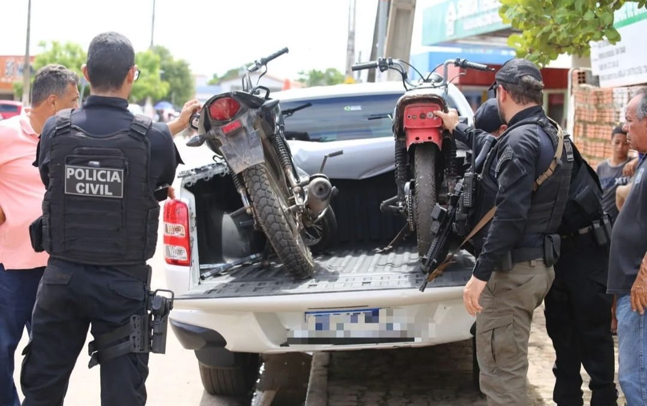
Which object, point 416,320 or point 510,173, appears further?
point 416,320

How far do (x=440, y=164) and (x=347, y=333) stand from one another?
1231 millimetres

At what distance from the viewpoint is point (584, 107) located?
372 inches

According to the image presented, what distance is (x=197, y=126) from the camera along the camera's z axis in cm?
430

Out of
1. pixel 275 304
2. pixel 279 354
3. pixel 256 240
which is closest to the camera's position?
pixel 275 304

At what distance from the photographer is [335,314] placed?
388 cm

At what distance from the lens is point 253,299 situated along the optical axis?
3873 millimetres

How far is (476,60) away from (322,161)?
16.8m

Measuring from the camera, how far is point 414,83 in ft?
17.3

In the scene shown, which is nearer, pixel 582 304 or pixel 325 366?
pixel 582 304

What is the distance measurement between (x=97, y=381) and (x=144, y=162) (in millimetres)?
2680

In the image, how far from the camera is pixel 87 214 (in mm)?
3084

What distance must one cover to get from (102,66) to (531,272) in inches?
81.4

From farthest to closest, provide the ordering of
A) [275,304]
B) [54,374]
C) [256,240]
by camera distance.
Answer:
[256,240] → [275,304] → [54,374]

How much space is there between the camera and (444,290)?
12.5 ft

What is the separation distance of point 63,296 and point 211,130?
4.79 ft

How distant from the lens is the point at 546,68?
1725 centimetres

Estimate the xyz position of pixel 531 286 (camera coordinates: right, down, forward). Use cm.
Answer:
(94, 38, 346)

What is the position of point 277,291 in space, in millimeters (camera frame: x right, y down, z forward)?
(-235, 455, 3945)

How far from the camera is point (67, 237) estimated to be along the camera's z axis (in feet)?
10.1

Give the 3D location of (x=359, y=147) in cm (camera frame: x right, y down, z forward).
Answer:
(24, -37, 513)

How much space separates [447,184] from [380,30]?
33.0 ft

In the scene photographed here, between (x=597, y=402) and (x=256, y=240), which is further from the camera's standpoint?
(x=256, y=240)
